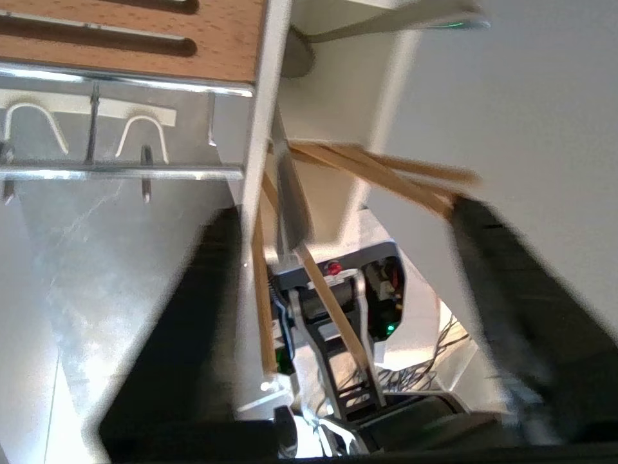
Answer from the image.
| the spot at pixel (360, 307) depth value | 89.3 cm |
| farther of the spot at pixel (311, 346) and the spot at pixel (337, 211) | the spot at pixel (311, 346) |
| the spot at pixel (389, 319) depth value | 92.8 cm |
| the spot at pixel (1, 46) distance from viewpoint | 17.3 cm |
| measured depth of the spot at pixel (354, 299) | 88.4 cm |
